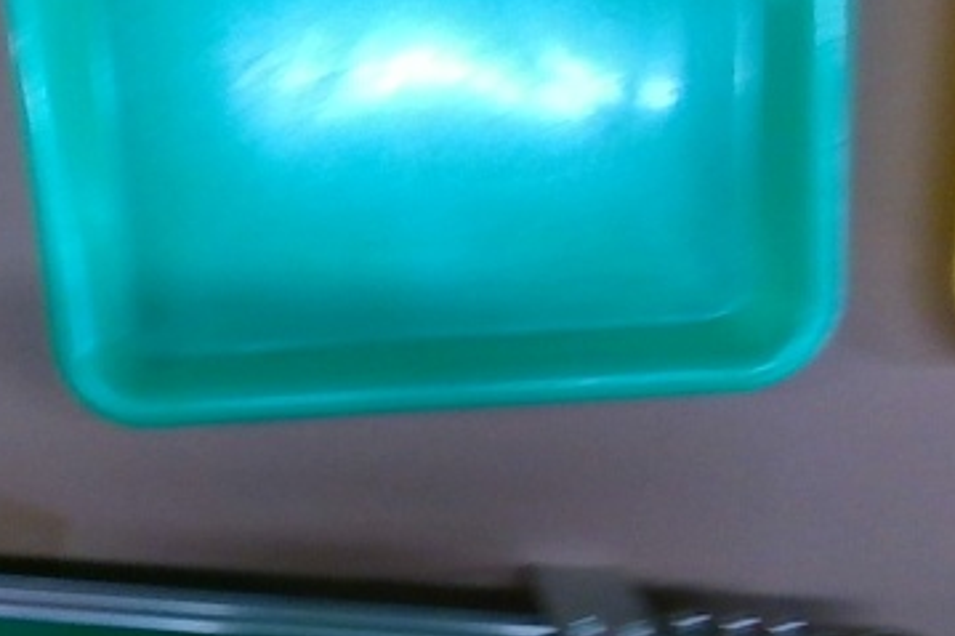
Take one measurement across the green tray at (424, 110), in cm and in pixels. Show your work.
Real size ≈ 25.3 cm
Opposite edges: (25, 119), (847, 119)
Size in pixels = 847 - 25 = 822 px
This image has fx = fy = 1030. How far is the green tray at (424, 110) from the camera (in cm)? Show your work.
Depth = focal length · real size / size in pixels = 1030 · 25.3 / 822 = 31.7 cm
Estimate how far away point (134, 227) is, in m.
0.353
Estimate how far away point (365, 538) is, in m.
0.377
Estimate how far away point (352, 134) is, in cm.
34.0
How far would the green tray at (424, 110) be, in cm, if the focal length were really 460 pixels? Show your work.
Depth = focal length · real size / size in pixels = 460 · 25.3 / 822 = 14.2 cm
